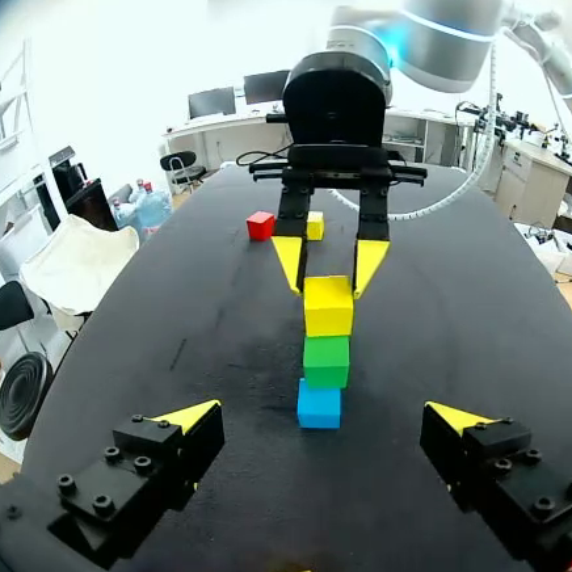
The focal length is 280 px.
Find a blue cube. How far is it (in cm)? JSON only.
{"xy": [318, 404], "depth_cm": 18.8}
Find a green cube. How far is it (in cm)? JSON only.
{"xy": [324, 357], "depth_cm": 18.4}
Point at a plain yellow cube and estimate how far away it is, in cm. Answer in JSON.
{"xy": [315, 217], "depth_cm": 37.5}
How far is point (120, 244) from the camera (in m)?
1.07
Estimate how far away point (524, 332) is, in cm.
25.9
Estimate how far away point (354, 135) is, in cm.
17.6
